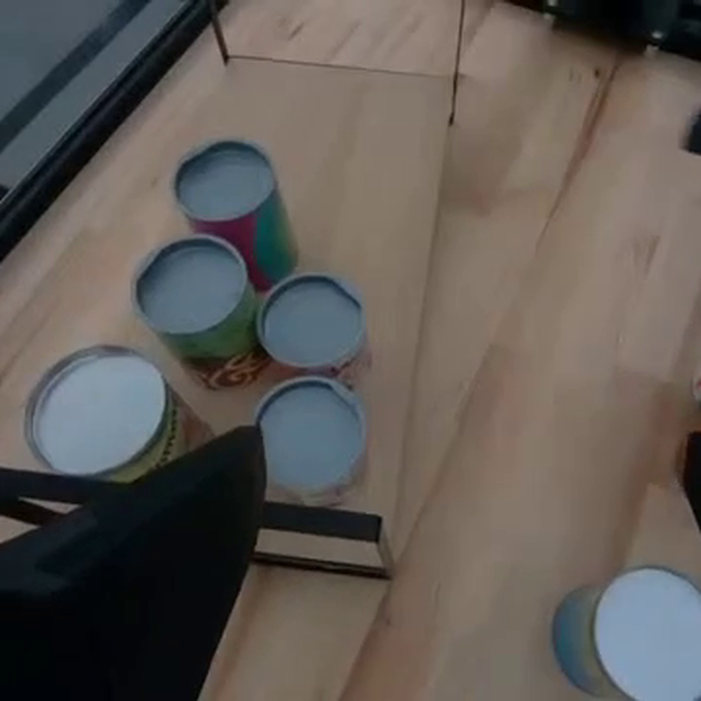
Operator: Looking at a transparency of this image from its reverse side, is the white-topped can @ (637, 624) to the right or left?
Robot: Left
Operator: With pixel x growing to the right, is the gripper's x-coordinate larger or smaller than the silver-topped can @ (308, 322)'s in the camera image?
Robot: Larger
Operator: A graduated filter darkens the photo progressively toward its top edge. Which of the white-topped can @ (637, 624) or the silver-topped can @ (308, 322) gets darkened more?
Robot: The silver-topped can
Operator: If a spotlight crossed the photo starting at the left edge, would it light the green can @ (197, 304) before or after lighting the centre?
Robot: Before
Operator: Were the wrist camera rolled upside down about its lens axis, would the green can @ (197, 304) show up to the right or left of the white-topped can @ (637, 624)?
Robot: Right
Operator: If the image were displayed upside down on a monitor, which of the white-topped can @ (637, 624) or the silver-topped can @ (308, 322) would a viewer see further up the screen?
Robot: The white-topped can
